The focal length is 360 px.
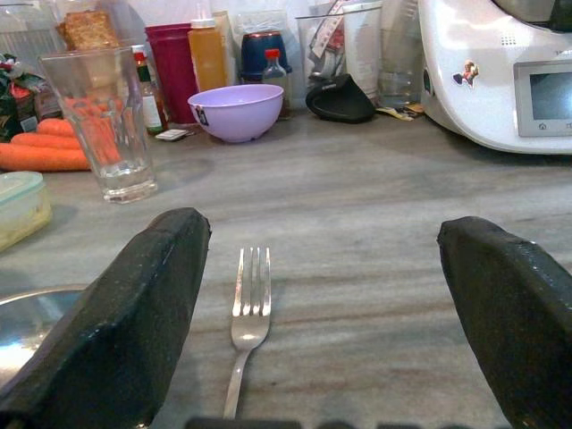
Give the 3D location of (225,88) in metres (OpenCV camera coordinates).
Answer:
(-0.096, -0.191, 0.576)

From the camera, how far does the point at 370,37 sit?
56.1 centimetres

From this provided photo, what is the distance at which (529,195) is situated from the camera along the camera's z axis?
31.8 cm

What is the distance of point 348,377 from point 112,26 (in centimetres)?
63.7

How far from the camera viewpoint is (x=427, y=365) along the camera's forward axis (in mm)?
181

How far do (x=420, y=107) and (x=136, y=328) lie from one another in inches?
23.82

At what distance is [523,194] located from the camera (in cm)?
32.1

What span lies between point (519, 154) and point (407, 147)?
4.63 inches

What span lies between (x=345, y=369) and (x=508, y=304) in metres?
0.13

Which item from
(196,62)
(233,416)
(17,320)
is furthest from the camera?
(196,62)

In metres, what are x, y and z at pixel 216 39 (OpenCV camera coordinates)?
(-0.108, -0.263, 0.565)

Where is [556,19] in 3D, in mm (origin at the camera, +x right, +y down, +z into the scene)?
(274, -193, 372)

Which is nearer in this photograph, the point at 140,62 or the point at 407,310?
the point at 407,310

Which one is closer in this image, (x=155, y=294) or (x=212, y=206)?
(x=155, y=294)

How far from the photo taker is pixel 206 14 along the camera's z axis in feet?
2.06

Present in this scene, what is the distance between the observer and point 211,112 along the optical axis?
1.562ft

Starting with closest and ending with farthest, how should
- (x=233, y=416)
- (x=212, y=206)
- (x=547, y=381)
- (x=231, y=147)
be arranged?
1. (x=547, y=381)
2. (x=233, y=416)
3. (x=212, y=206)
4. (x=231, y=147)

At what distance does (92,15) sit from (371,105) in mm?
453

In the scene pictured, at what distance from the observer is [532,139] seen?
35.6 cm

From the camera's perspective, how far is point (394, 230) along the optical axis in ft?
0.95

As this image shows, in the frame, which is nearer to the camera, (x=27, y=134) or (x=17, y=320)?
(x=17, y=320)

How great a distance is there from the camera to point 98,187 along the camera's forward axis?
0.42 metres

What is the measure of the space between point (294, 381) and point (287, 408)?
1.5 cm
